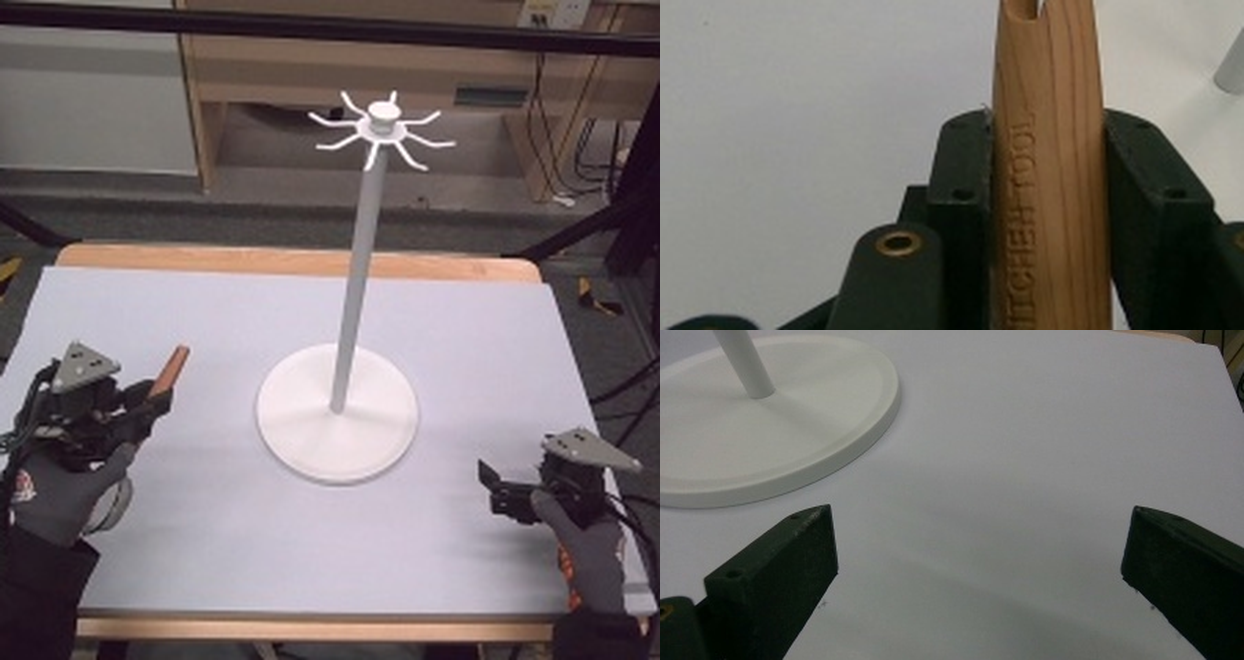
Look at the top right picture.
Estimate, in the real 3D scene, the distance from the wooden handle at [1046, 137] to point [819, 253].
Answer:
17.9 centimetres
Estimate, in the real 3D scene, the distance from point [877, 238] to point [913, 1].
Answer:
29.6 centimetres
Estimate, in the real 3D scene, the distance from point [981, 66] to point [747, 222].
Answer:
15.0 centimetres
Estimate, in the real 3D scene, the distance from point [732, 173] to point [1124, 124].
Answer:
22.2 centimetres
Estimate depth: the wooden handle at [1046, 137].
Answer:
9.0 centimetres
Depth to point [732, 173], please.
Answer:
27.1 centimetres
